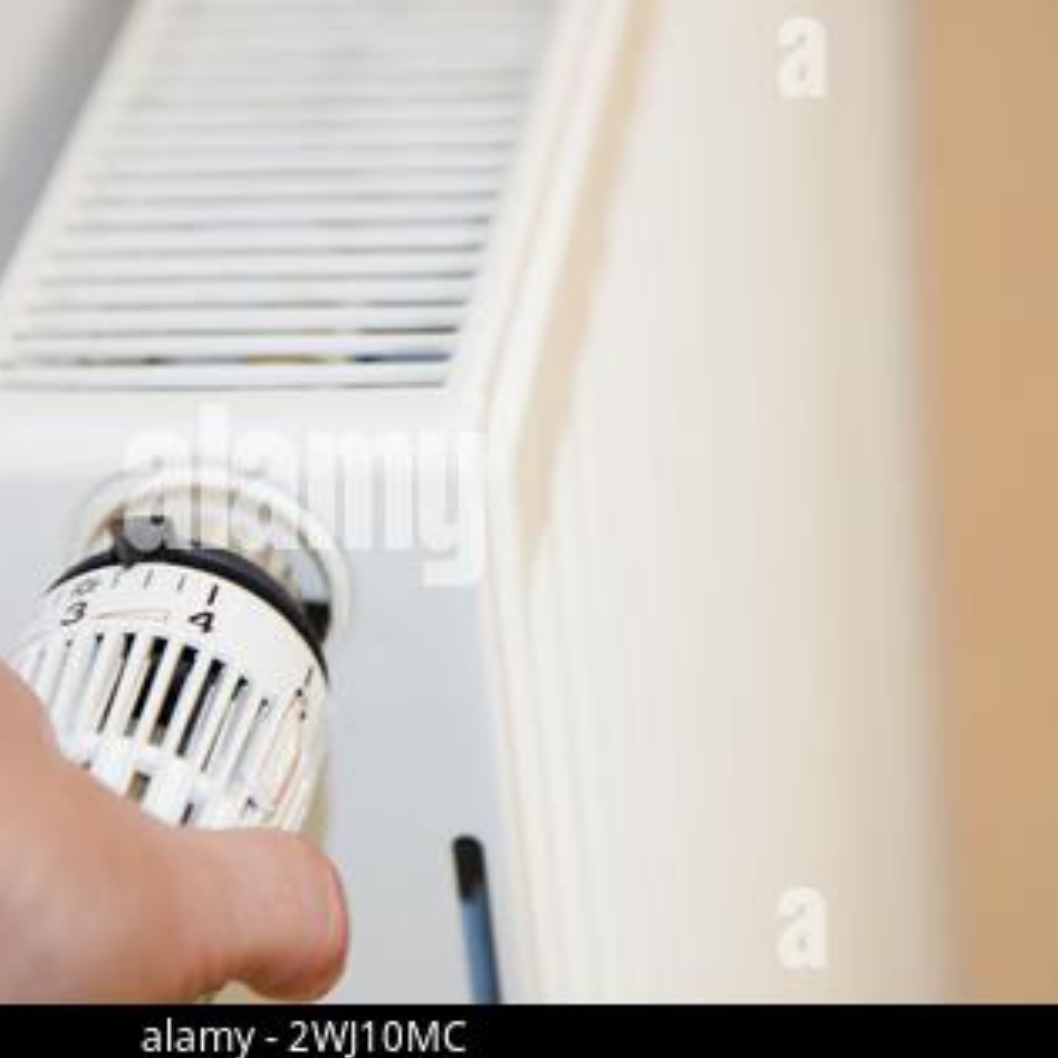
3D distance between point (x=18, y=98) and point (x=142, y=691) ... 16.2 centimeters
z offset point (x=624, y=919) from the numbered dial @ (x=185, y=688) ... 12.7 centimeters
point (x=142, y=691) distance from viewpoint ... 54.4 centimeters
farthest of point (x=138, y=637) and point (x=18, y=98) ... point (x=18, y=98)
